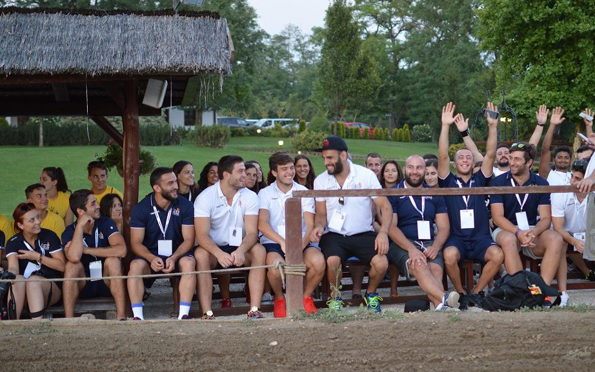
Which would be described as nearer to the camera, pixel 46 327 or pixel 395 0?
pixel 46 327

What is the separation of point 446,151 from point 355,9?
55030mm

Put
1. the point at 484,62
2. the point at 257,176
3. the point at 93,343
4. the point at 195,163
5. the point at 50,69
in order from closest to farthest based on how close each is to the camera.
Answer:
the point at 93,343 → the point at 50,69 → the point at 257,176 → the point at 195,163 → the point at 484,62

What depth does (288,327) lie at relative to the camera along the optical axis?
231 inches

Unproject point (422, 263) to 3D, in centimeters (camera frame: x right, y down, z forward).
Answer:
(125, 77, 683)

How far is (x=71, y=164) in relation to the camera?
78.3 feet

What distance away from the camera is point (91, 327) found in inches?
241

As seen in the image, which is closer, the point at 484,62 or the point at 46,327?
the point at 46,327

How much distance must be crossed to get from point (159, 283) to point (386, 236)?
3.73m

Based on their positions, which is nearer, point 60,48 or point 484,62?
point 60,48

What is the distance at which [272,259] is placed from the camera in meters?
6.91

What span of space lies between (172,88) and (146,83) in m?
0.88

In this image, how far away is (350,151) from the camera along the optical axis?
32.8 meters

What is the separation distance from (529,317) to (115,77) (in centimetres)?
458

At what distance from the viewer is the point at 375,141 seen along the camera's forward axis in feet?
140

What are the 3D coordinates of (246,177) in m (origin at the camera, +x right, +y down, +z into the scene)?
(-0.60, -0.10, 8.10)

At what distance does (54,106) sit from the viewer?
10128 millimetres

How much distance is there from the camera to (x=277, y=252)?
7.04m

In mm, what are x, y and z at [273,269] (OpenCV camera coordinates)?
(-243, 836, 6887)

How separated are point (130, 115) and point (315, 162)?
64.9 feet

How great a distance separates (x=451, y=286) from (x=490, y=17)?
21.2 meters

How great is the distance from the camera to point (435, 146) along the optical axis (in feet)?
142

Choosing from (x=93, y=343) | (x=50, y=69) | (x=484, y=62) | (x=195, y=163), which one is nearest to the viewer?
(x=93, y=343)
